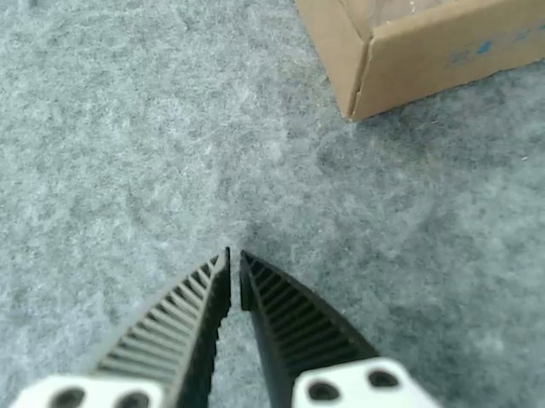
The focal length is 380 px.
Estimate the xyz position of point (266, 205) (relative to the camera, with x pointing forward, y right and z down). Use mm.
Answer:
(160, -2, 0)

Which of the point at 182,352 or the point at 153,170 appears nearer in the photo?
the point at 182,352

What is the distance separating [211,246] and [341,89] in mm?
83

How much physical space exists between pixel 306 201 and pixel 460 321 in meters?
0.072

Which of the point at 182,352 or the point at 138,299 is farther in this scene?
the point at 138,299

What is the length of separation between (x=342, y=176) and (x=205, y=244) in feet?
0.208

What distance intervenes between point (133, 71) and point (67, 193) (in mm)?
65

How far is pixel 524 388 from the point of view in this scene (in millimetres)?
132

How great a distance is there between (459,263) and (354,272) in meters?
0.039

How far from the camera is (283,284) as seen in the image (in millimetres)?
114

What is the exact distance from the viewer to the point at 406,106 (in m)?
0.165

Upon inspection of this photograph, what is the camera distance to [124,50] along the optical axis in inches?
7.45

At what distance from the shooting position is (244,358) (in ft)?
0.476

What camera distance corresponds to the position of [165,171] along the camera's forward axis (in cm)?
16.9

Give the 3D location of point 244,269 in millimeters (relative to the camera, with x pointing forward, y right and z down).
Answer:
(125, -9, 21)

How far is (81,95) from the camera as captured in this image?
185 mm

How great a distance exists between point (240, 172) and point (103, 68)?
0.089 metres

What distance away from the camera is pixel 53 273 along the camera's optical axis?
6.40 inches

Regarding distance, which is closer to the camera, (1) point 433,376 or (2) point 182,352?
(2) point 182,352

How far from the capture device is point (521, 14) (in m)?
0.124

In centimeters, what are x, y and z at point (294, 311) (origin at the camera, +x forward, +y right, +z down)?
(10.2, 0.6, 2.8)
